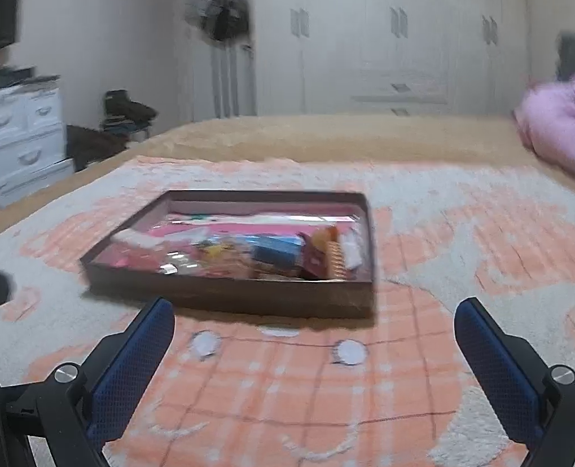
What's the range from the camera to the point at 84,135 in metres? Answer in JSON.
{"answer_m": 1.60}
The point at 83,214 or the point at 96,83: which one is nearer the camera? Answer in JSON.
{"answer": "point at 83,214"}
Depth ordering question: the point at 184,132 in front of the point at 439,271 relative to the camera? Answer in JSON.
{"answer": false}
What depth would a depth sensor at the camera report for the point at 322,42 in metres? Answer in JSON.
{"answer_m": 2.45}
Please estimate how far the point at 96,83 lies from the point at 439,271. In metres, please. Answer in JSON.
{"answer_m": 2.61}
